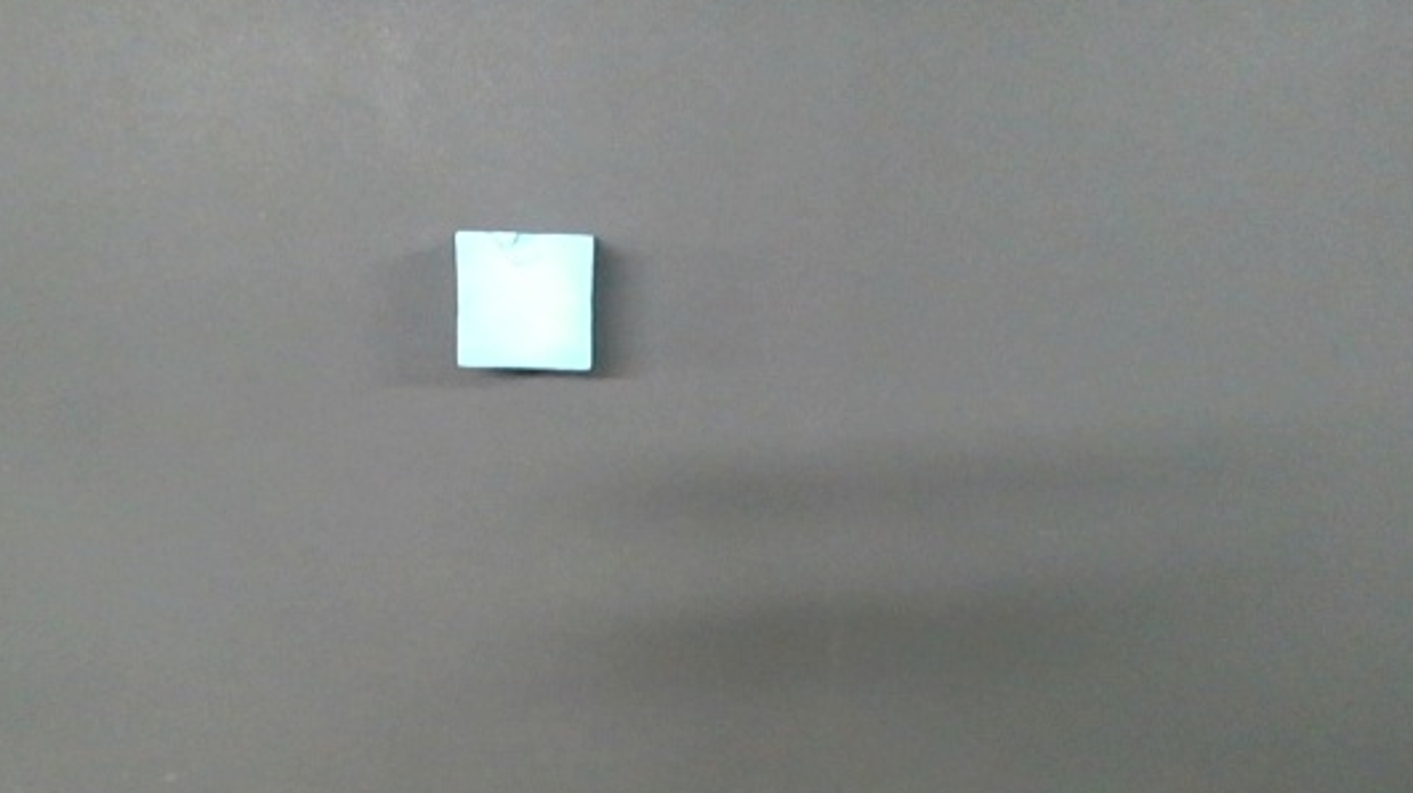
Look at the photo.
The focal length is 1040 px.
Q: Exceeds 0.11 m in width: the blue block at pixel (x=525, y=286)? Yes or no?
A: No
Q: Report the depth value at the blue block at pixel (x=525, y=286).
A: Roughly 466 mm.
